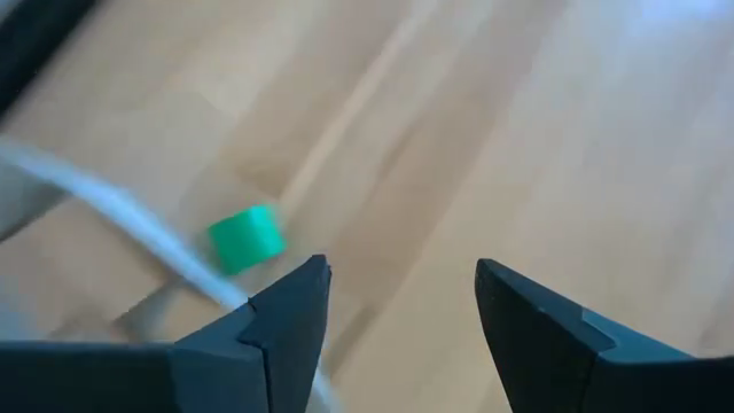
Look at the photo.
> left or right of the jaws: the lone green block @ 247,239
left
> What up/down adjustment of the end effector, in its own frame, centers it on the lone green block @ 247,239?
down by 33 millimetres
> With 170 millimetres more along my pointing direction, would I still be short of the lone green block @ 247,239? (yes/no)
no
